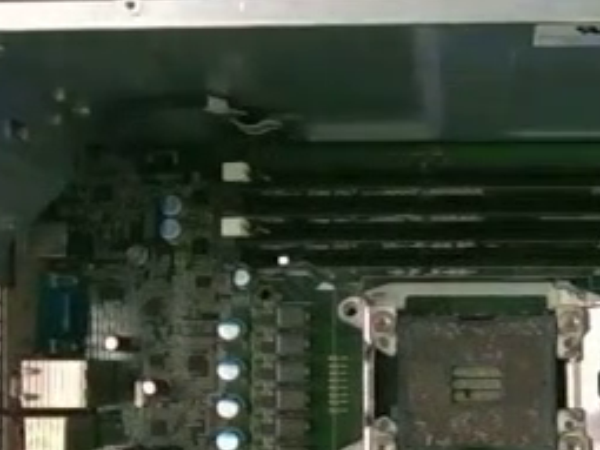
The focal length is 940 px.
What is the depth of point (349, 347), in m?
0.351
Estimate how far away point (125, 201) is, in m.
0.355
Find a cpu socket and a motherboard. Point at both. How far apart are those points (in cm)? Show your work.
Cpu socket: at (478, 371), depth ~ 34.9 cm
Motherboard: at (349, 349), depth ~ 35.1 cm
Gap across the image ~ 4.9 cm
Depth gap = 35.1 - 34.9 = 0.2 cm
Total distance = sqrt(gap across the image**2 + depth gap**2) = sqrt(4.9**2 + 0.2**2) = 4.9 cm
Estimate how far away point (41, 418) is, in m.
0.323
